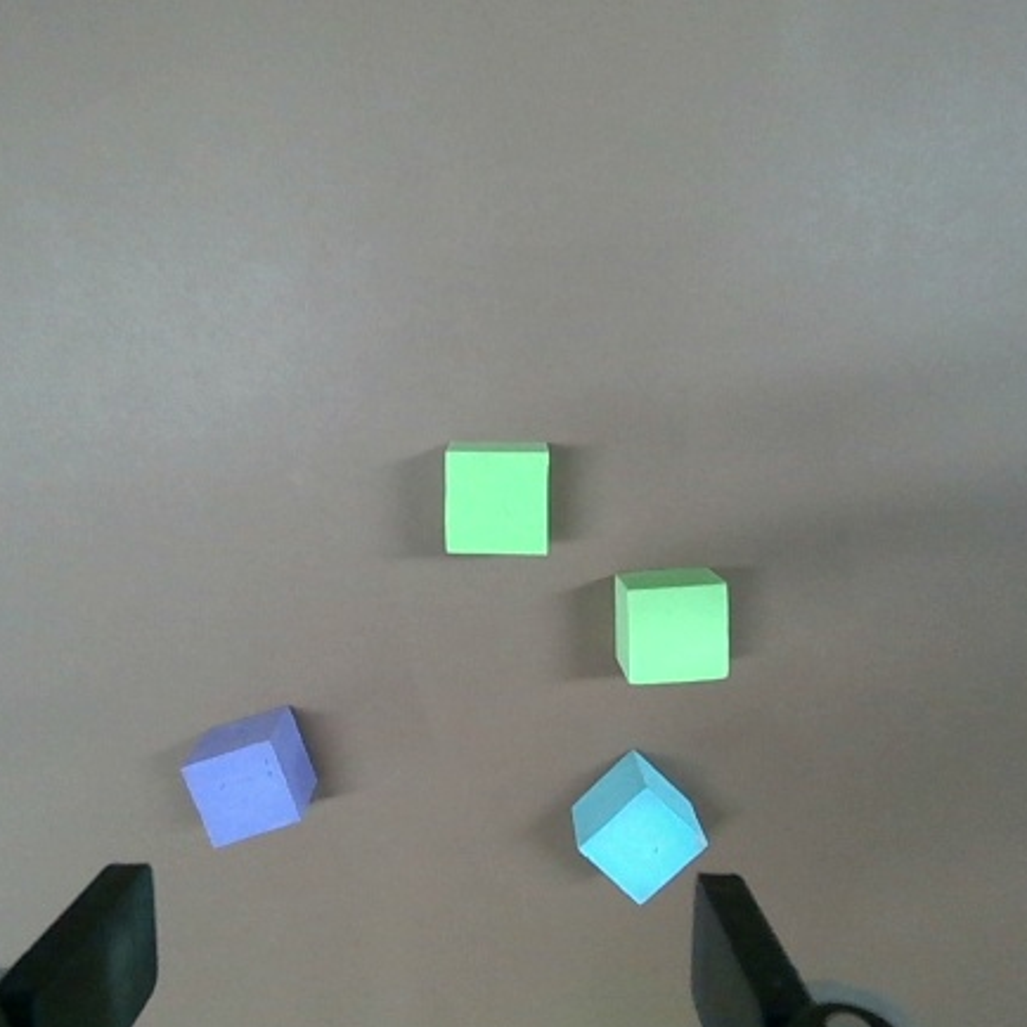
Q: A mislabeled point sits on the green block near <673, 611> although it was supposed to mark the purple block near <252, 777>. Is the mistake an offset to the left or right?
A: right
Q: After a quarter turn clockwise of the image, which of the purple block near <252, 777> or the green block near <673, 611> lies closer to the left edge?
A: the purple block
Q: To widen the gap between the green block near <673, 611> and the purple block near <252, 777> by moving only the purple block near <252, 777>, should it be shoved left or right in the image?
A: left
